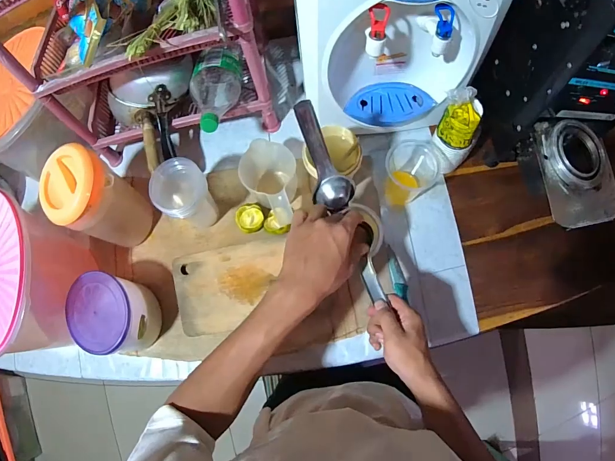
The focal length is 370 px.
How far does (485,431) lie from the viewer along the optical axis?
4.013ft

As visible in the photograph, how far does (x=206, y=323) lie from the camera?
61.6cm

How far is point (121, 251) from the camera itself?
26.75 inches

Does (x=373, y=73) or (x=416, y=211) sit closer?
(x=373, y=73)

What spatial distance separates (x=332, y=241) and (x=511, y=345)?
1303 millimetres

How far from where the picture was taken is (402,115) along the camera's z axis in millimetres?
618

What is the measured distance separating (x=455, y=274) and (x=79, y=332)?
0.671m

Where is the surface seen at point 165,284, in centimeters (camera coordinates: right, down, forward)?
(-26.7, 10.5, 64.7)

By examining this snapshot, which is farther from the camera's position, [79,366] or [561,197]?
[79,366]

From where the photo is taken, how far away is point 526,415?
1.201m

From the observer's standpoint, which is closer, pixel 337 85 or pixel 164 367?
pixel 337 85

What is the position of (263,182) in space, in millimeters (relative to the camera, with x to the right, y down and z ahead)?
(-88, -95, 717)

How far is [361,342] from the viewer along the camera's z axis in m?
0.613

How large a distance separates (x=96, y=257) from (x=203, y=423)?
499 mm

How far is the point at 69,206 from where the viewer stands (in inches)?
18.05

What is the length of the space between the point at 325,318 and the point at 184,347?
10.54 inches

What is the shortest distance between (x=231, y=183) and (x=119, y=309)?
1.077 feet

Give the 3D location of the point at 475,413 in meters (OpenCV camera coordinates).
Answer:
(0.683, 0.793, 1.274)

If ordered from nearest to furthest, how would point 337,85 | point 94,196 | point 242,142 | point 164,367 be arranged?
1. point 94,196
2. point 337,85
3. point 164,367
4. point 242,142

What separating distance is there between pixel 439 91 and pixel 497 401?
51.48 inches

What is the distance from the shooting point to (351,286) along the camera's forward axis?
25.59 inches

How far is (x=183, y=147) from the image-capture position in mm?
735

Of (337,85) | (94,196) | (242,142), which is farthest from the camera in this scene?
(242,142)
